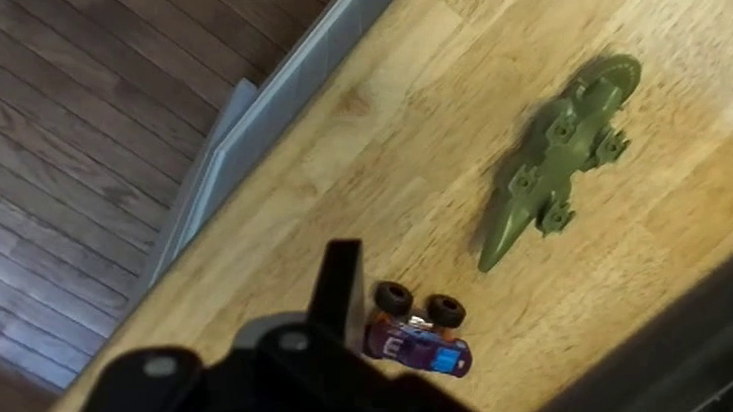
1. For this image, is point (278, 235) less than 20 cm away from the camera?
nope
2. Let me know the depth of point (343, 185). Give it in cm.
51.2 cm
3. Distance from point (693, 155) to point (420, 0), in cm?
22.3 cm
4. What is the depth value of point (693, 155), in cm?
50.6 cm
